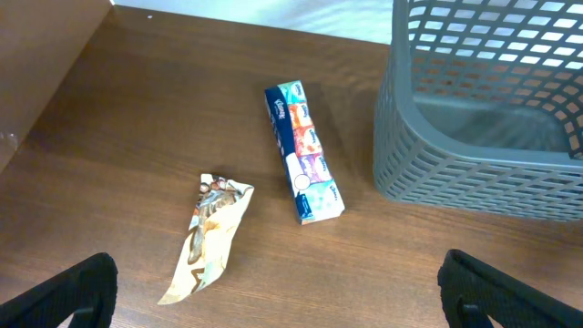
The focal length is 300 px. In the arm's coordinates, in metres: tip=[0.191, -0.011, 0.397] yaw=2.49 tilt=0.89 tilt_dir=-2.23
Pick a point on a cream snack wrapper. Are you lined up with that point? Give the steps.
Cream snack wrapper: at (225, 195)
Spot straight below the gripper: (286, 295)
Gap right in the image ≈ -0.102 m
Gap up in the image ≈ 0.147 m
Image right, in the arm's axes = (cos(yaw), sin(yaw)) = (cos(2.49), sin(2.49)) = (-0.795, 0.606)
Image up, in the arm's axes = (-sin(yaw), cos(yaw)) = (-0.606, -0.795)
Move = gap right × image right + gap up × image up = -0.102 × (-0.795, 0.606) + 0.147 × (-0.606, -0.795) = (-0.008, -0.179) m
Goal = tip + move = (0.191, -0.011) + (-0.008, -0.179) = (0.183, -0.190) m
Distance to move = √((-0.008)² + (-0.179)²) = 0.179 m
Lined up (within 0.02 m)? 0.179 ≥ 0.02, so no
